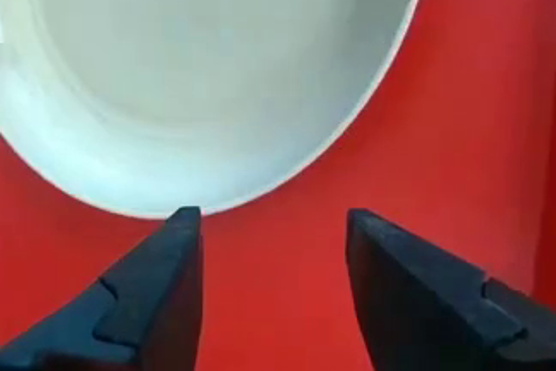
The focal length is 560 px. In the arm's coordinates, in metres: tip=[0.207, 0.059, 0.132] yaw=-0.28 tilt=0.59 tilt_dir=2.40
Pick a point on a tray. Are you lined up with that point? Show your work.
Tray: pixel (481, 152)
Going straight down, the gripper lands at: (432, 148)
Gap right in the picture: about 0.019 m
Gap up in the picture: about -0.001 m
Picture right, in the arm's axes = (cos(yaw), sin(yaw)) = (cos(-0.28), sin(-0.28)) = (0.961, -0.276)
Picture up, in the arm's axes = (-sin(yaw), cos(yaw)) = (0.276, 0.961)
Move = gap right * picture right + gap up * picture up = 0.019 * (0.961, -0.276) + (-0.001) * (0.276, 0.961) = (0.018, -0.006) m
Goal = tip + move = (0.207, 0.059) + (0.018, -0.006) = (0.225, 0.053) m
Length of the move = sqrt(0.018^2 + (-0.006)^2) = 0.019 m
Lined up (within 0.02 m)? 0.019 < 0.02, so yes
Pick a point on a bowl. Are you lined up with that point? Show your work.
Bowl: pixel (179, 57)
Going straight down, the gripper lands at: (432, 148)
Gap right in the picture: about -0.119 m
Gap up in the picture: about 0.038 m
Picture right, in the arm's axes = (cos(yaw), sin(yaw)) = (cos(-0.28), sin(-0.28)) = (0.961, -0.276)
Picture up, in the arm's axes = (-sin(yaw), cos(yaw)) = (0.276, 0.961)
Move = gap right * picture right + gap up * picture up = -0.119 * (0.961, -0.276) + 0.038 * (0.276, 0.961) = (-0.104, 0.069) m
Goal = tip + move = (0.207, 0.059) + (-0.104, 0.069) = (0.103, 0.128) m
Length of the move = sqrt((-0.104)^2 + 0.069^2) = 0.125 m
Lined up (within 0.02 m)? 0.125 >= 0.02, so no
